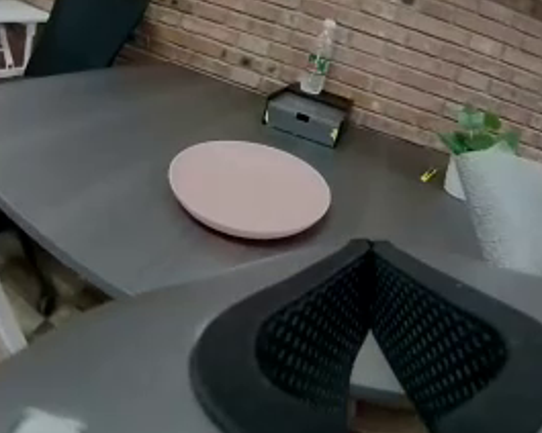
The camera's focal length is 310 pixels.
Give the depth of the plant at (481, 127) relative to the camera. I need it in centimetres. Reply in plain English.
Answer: From where the picture was taken, the plant at (481, 127) is about 55.3 cm away.
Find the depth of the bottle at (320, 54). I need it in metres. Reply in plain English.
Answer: From the lens, the bottle at (320, 54) is about 0.805 m away.
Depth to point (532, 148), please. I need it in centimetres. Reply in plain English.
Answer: Point (532, 148) is at a depth of 78.7 cm.
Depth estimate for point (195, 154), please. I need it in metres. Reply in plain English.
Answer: The distance between the lens and point (195, 154) is 0.535 m.
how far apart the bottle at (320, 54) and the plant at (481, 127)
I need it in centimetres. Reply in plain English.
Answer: The vector from the bottle at (320, 54) to the plant at (481, 127) has a length of 51.0 cm.
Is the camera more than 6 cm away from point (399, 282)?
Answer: yes
